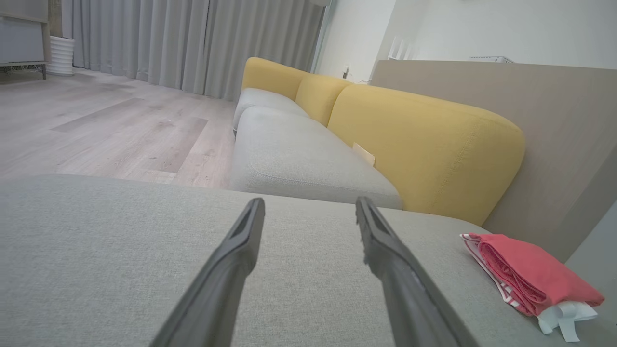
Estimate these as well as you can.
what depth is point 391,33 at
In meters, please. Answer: About 1.768 m.
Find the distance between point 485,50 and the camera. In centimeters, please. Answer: About 126.4 cm.
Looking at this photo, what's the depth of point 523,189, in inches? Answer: About 30.6 in.
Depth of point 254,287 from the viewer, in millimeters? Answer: About 257 mm.
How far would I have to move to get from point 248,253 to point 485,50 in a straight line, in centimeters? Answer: About 173.0 cm.
